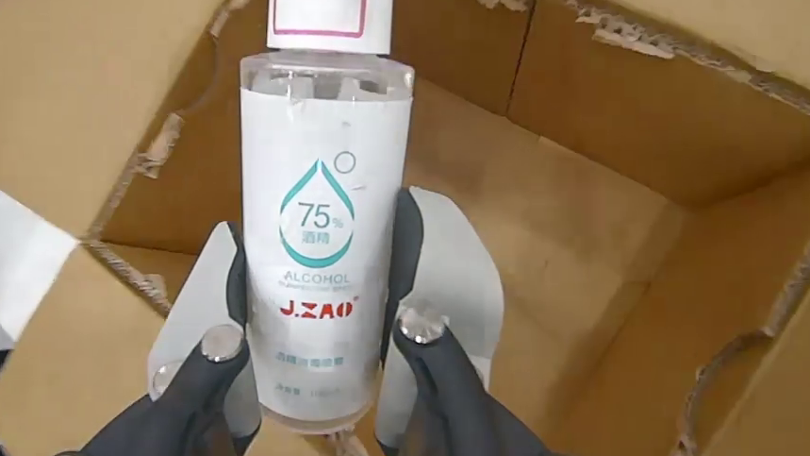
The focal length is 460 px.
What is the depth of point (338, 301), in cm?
9.6
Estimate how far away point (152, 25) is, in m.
0.261
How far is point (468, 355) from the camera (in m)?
0.085
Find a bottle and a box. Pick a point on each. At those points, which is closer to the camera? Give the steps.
Bottle: at (325, 107), depth ≈ 8.4 cm
Box: at (669, 9), depth ≈ 18.9 cm
Comparison: 8.4 < 18.9
Closer to the camera: bottle
